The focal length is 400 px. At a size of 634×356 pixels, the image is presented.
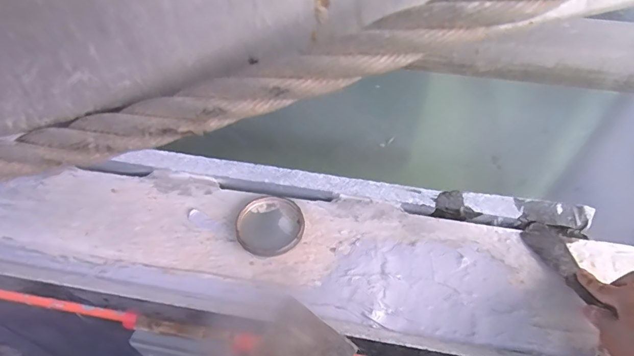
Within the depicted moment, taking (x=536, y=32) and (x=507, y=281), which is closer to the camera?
(x=536, y=32)

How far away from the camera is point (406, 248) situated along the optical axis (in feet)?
1.67

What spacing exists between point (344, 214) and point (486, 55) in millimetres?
306

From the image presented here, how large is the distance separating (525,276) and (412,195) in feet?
0.55

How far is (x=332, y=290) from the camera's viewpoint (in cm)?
47.2

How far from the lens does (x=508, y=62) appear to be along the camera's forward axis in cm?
28.4

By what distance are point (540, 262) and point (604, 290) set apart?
3.26 inches

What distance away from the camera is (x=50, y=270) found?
1.574 feet

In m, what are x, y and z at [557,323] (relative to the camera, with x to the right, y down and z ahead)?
(0.267, 0.162, 0.447)

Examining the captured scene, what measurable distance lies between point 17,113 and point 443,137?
4.877 feet

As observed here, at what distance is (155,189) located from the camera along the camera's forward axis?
0.57 meters

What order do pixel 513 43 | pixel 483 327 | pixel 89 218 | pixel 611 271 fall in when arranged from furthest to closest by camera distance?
pixel 89 218 > pixel 611 271 > pixel 483 327 > pixel 513 43

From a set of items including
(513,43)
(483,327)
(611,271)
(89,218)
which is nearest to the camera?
(513,43)

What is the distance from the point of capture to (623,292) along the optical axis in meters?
0.39

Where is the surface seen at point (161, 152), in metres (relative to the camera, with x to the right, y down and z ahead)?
(-0.230, -0.038, 0.592)

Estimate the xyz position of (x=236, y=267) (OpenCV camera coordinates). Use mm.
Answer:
(-99, 109, 494)

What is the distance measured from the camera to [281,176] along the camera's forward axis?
57.3cm

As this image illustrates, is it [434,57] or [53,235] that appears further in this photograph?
[53,235]

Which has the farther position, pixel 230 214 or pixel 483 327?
pixel 230 214

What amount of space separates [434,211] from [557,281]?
0.17m

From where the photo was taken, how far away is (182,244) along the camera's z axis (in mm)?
517

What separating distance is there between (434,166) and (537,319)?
1078mm

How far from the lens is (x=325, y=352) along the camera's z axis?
375mm
